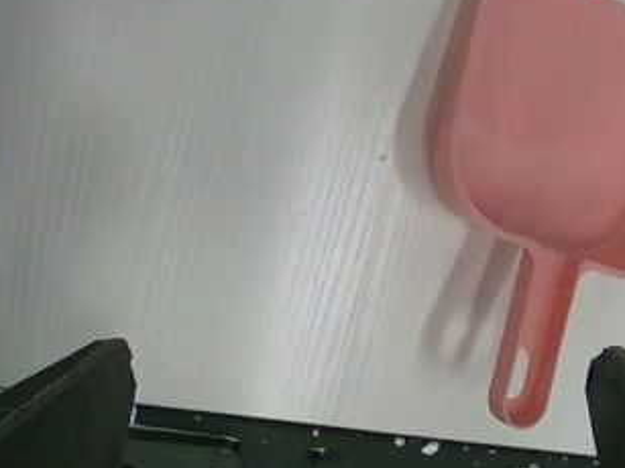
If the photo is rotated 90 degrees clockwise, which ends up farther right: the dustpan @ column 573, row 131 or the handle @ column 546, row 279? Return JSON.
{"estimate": "the dustpan"}
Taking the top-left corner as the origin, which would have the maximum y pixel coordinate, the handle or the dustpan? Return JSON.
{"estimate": "the handle"}
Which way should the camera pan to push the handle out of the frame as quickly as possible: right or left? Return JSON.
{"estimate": "left"}
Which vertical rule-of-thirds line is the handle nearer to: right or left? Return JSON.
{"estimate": "right"}
